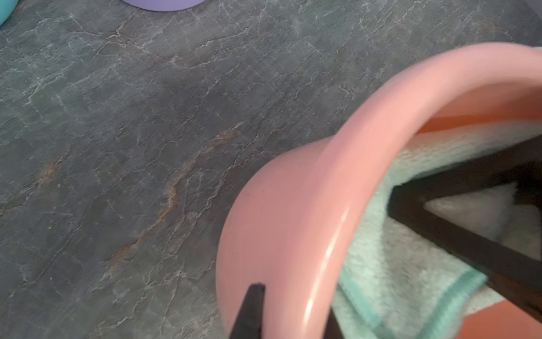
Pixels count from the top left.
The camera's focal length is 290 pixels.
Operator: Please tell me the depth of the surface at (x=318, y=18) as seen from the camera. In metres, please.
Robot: approx. 0.367 m
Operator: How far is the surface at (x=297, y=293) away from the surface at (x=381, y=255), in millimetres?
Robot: approx. 92 mm
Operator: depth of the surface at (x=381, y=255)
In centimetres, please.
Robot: approx. 14.5 cm
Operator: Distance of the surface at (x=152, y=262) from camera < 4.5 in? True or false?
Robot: false
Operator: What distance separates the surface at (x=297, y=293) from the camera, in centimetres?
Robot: approx. 6.7 cm
